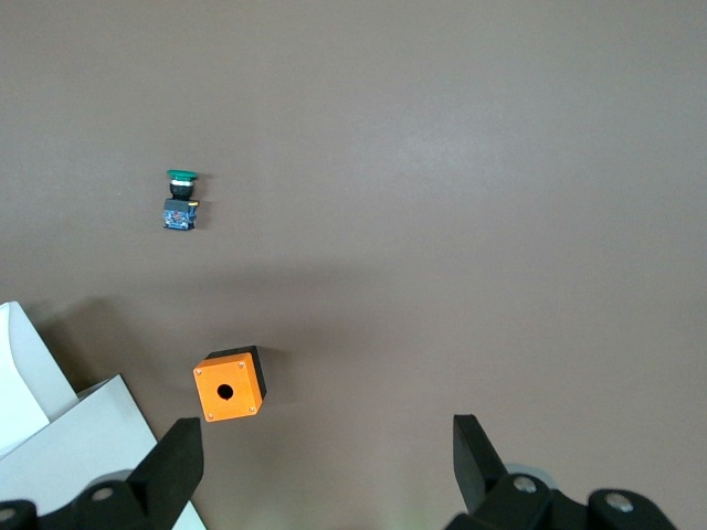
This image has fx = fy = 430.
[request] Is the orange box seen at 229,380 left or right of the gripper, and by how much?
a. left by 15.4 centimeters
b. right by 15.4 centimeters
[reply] a.
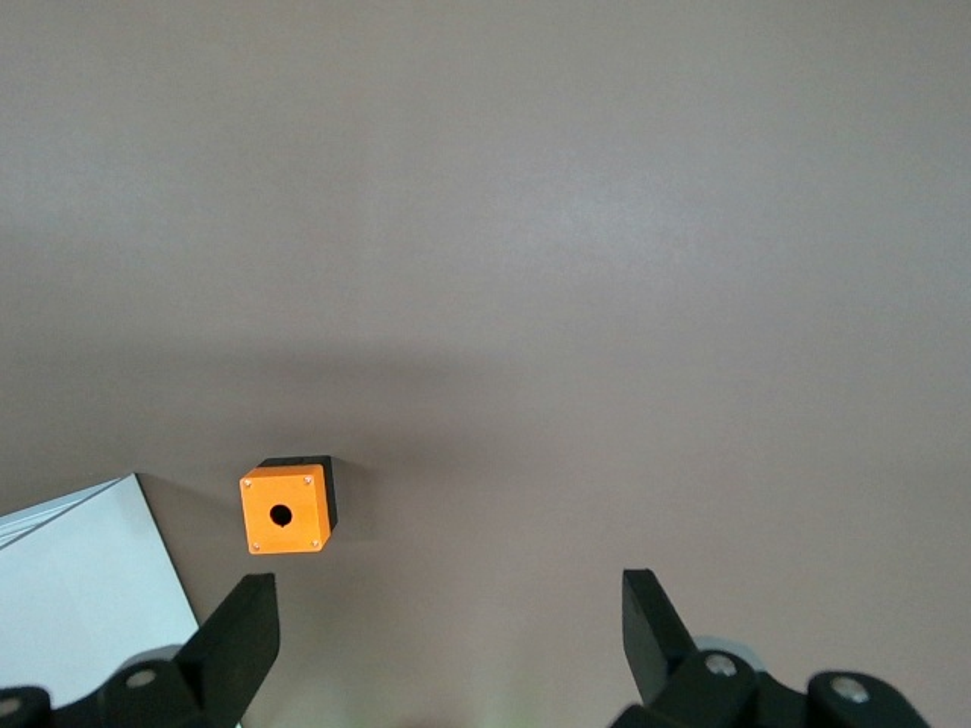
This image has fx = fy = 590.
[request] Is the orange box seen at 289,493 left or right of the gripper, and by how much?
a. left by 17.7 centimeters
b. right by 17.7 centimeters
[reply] a.
